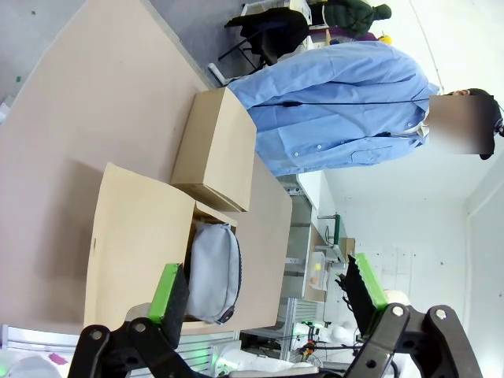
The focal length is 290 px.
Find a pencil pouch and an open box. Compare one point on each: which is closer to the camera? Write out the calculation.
Pencil pouch: pixel (213, 272), depth: about 58.0 cm
Open box: pixel (135, 245), depth: about 39.3 cm
Compare the depths: 39.3 < 58.0
Closer to the camera: open box
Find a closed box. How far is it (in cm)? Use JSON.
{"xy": [216, 150], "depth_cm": 58.6}
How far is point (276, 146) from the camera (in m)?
0.97
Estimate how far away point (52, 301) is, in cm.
33.0
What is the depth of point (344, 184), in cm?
348.8
